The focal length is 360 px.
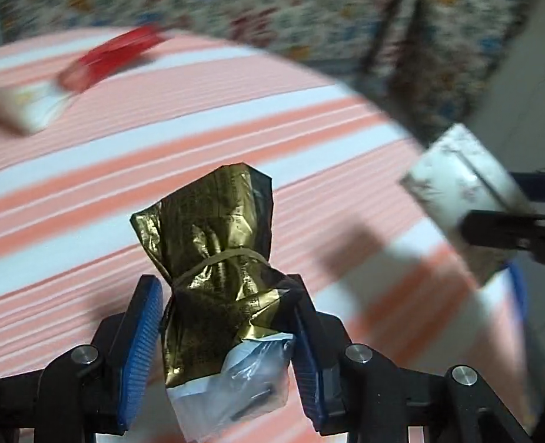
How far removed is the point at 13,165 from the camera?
0.707ft

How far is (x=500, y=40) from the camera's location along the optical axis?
613 mm

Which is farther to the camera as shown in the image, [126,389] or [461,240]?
[461,240]

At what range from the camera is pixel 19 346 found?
150mm

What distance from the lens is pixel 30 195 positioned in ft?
0.68

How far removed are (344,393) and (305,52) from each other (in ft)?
2.83

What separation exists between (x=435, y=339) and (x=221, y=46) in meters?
0.38

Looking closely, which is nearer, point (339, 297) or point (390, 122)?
point (339, 297)

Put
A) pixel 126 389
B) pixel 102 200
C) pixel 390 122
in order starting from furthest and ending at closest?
pixel 390 122 > pixel 102 200 > pixel 126 389

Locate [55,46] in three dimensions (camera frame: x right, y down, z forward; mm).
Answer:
(-241, -197, 324)

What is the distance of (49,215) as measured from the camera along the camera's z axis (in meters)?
0.20

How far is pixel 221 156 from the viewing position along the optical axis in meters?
0.28

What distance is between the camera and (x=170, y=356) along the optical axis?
0.10 meters

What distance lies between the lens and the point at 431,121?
2.797 ft

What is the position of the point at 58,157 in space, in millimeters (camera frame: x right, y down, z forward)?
(-156, -46, 233)

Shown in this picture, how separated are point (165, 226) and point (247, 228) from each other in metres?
0.03

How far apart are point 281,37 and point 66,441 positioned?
83.4 cm

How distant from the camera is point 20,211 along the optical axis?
7.75 inches

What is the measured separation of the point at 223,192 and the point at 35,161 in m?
0.20

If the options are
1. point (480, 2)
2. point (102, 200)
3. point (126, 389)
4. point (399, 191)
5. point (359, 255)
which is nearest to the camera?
point (126, 389)

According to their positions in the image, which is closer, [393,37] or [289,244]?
[289,244]

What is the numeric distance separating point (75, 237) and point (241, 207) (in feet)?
0.47

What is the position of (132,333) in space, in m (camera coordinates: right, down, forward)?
(-0.034, 0.028, 0.083)
